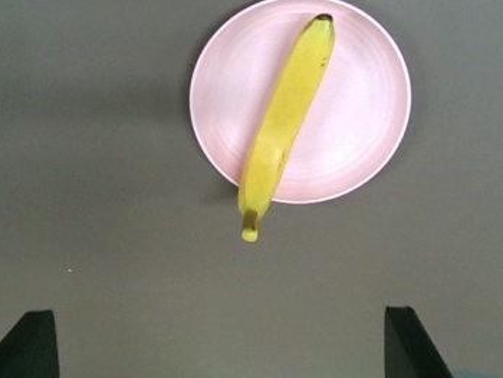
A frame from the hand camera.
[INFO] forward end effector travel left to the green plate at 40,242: green plate not found
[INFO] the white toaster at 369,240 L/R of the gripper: not visible
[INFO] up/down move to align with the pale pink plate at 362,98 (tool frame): 3.5 centimeters up
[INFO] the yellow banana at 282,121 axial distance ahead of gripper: 33.4 centimeters
